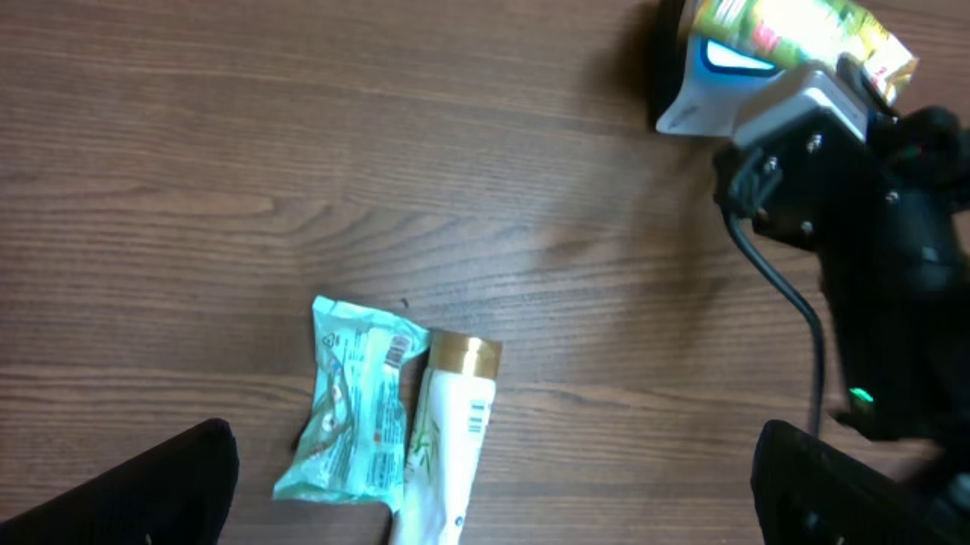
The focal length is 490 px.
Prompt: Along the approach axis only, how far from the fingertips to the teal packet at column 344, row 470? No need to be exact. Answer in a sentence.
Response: Projected onto the approach axis, the distance from the fingertips to the teal packet at column 344, row 470 comes to 0.15 meters.

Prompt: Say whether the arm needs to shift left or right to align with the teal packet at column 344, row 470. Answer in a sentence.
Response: In this image, the teal packet at column 344, row 470 sits on the gripper's left.

